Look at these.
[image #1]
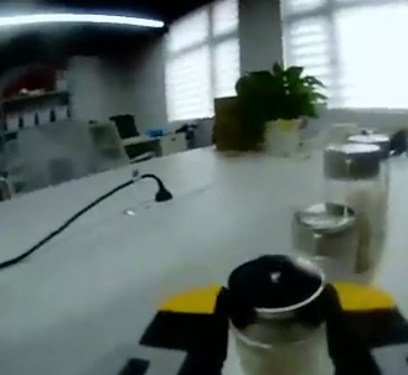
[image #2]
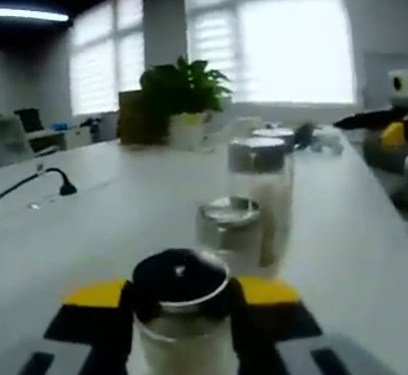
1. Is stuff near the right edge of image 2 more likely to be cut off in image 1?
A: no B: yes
B
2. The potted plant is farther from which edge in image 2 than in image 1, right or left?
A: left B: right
B
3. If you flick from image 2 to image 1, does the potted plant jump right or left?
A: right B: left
A
